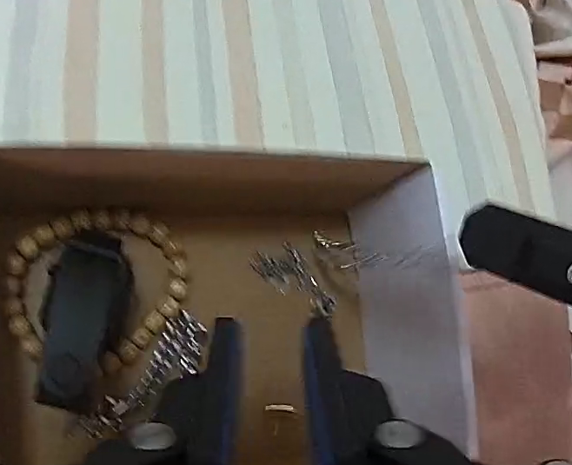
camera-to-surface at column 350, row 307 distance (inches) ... 10.0
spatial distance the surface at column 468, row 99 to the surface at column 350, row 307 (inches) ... 6.4
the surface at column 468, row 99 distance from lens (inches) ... 12.7
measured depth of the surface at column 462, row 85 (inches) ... 12.7
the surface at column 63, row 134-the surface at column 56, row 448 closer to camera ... surface at column 56, row 448
